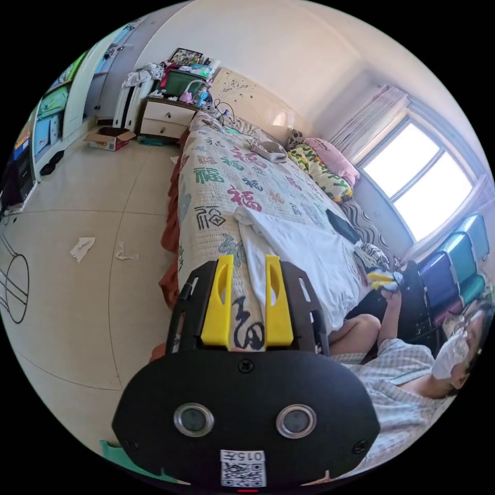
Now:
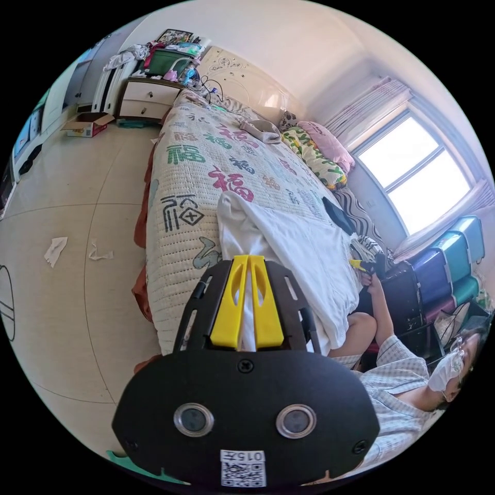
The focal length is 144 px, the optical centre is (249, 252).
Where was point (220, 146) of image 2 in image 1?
[234, 168]
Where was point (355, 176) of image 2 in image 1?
[361, 188]
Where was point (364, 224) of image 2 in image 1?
[370, 234]
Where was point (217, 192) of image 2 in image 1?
[234, 204]
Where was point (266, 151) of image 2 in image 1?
[274, 170]
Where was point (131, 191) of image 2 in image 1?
[155, 203]
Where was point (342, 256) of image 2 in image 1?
[342, 258]
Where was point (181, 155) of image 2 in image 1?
[206, 176]
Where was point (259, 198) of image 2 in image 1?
[266, 210]
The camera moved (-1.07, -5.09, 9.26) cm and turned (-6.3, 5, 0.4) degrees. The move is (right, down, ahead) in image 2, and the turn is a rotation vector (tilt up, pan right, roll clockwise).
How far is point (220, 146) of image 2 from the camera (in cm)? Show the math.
Same point in image 1: (234, 168)
Lens distortion: too large to triangulate
Estimated depth: about 40.3 cm
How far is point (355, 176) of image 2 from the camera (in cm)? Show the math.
Same point in image 1: (361, 188)
Lens distortion: too large to triangulate
Estimated depth: about 145.1 cm
